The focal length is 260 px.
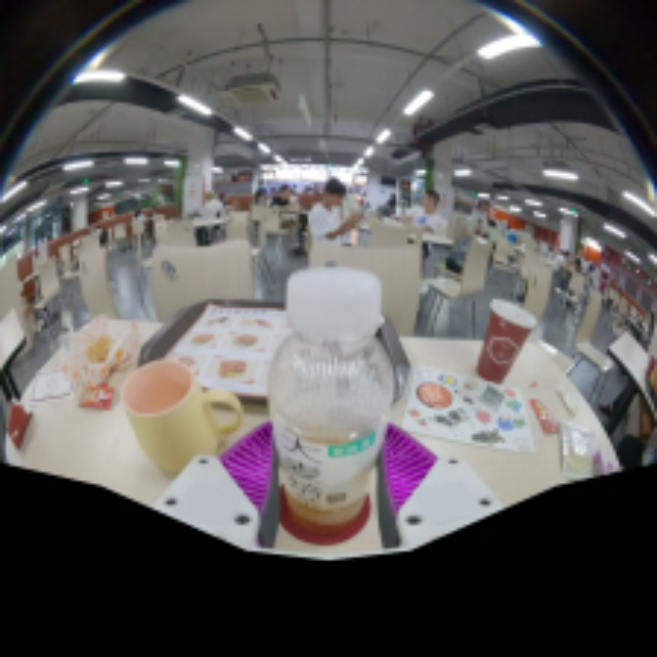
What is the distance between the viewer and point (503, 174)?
5.15 metres

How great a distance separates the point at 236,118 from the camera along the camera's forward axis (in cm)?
418.3

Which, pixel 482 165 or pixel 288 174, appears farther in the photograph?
pixel 288 174

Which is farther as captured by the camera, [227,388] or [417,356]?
[417,356]

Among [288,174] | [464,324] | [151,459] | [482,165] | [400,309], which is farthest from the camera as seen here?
[288,174]

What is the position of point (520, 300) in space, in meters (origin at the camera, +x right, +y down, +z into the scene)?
(3.262, -0.460, 3.436)

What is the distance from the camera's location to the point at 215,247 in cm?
66.7

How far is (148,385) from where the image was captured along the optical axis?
21.9 centimetres

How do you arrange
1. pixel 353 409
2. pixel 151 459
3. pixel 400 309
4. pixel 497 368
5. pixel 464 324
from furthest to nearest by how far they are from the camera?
1. pixel 464 324
2. pixel 400 309
3. pixel 497 368
4. pixel 151 459
5. pixel 353 409

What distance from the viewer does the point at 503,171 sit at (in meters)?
4.98

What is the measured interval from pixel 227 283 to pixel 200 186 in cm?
669.7

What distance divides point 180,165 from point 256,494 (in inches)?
309.14

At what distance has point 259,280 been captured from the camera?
3.23m

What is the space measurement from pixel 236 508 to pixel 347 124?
7.38m

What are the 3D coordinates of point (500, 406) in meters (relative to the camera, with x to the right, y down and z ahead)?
(0.269, 0.124, 0.323)

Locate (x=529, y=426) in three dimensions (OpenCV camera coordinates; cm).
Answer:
(30.7, 15.2, 27.5)

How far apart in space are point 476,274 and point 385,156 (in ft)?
22.36

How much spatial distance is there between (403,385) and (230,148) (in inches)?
331.79

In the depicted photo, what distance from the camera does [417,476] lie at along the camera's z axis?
8.8cm

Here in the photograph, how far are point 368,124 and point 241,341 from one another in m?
7.09

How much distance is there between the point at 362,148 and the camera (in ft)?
20.98

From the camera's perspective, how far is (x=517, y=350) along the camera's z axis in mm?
333

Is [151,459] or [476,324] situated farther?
[476,324]
